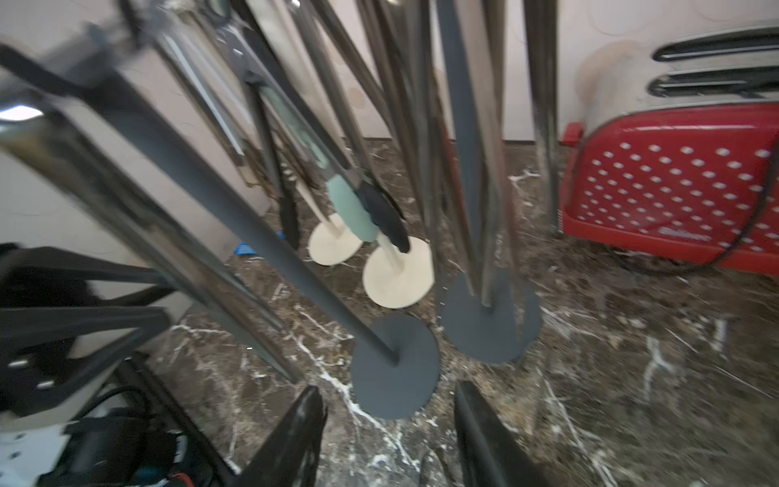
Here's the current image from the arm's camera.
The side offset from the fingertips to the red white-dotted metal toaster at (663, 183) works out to 29.9 centimeters right.
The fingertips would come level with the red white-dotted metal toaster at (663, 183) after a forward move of 23.2 centimeters.
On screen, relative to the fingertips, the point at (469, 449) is lower.
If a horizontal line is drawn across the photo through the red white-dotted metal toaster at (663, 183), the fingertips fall below it.
